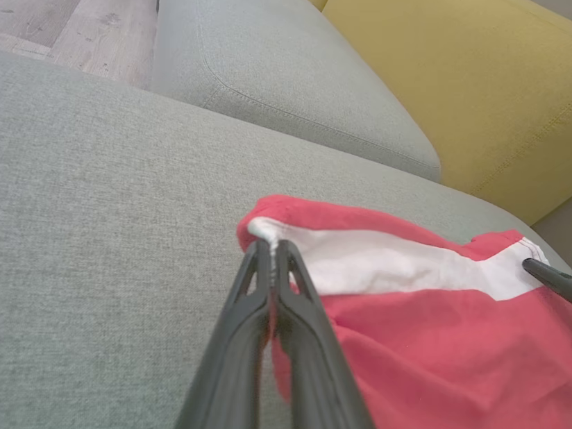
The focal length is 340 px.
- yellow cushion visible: Yes.
